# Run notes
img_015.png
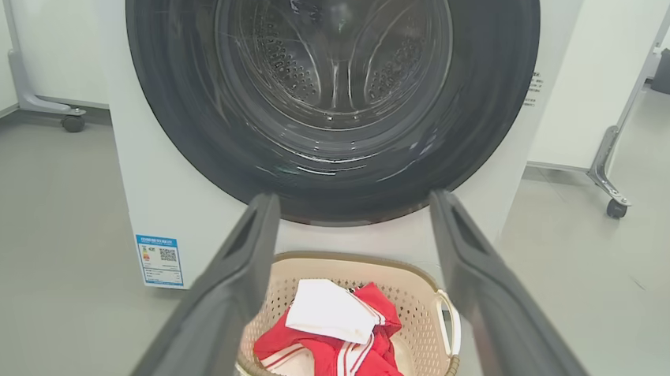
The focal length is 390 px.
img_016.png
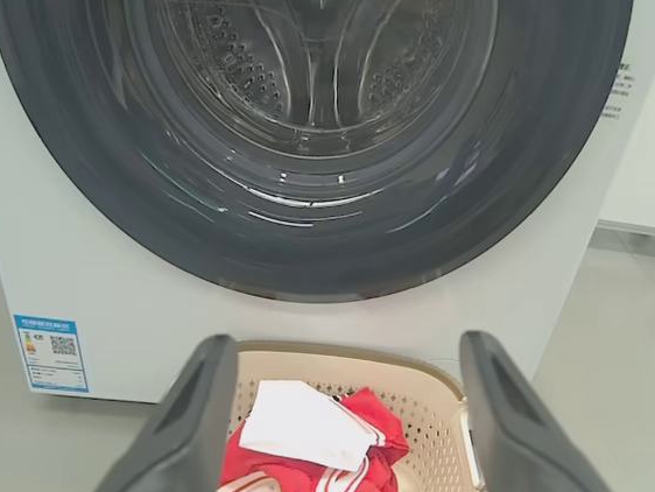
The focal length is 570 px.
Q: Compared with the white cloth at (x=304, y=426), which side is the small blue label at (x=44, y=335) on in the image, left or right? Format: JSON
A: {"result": "left"}
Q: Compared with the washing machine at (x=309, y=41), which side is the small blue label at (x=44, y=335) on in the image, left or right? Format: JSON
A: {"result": "left"}
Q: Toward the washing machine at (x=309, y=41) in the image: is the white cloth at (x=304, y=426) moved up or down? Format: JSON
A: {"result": "up"}
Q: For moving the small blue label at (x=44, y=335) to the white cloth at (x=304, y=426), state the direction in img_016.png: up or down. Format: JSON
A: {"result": "down"}
